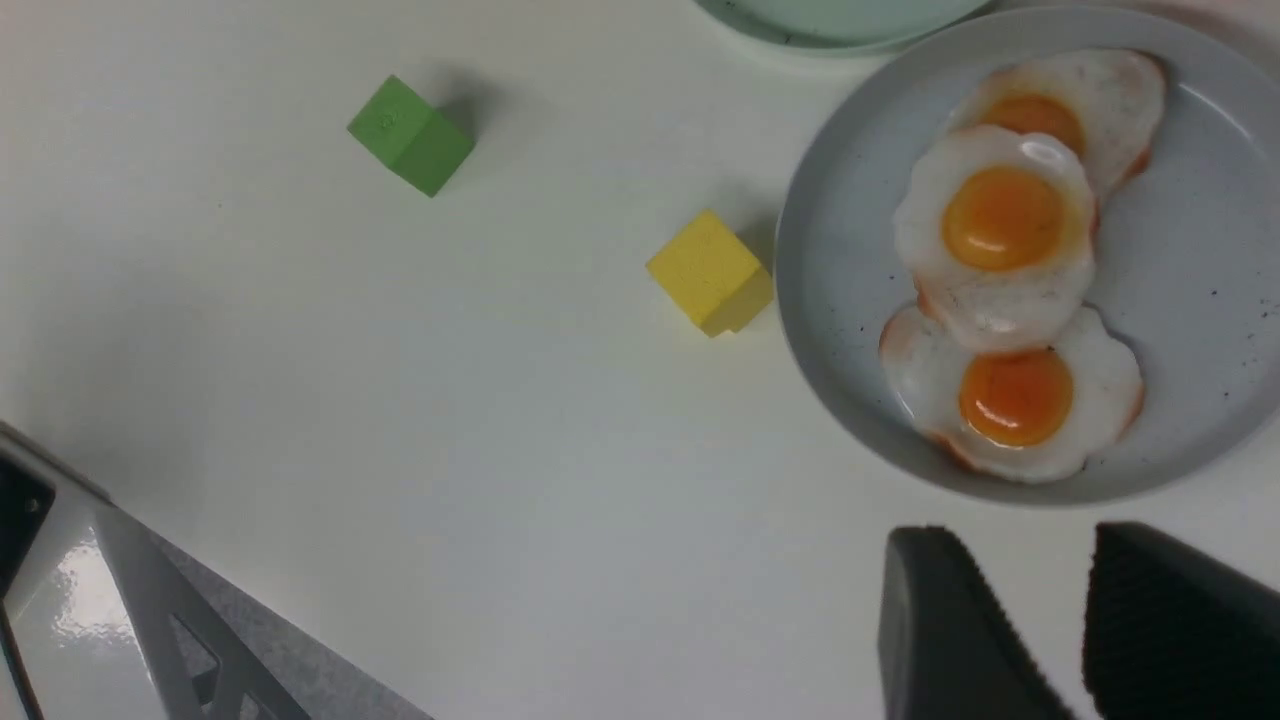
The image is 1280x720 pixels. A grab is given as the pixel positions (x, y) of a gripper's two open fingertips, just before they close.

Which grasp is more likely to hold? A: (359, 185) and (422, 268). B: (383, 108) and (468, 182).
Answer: B

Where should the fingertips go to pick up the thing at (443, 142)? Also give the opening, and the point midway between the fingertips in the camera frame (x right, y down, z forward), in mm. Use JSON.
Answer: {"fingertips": [[380, 183], [444, 91]], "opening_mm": 55, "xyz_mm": [-120, -117, 444]}

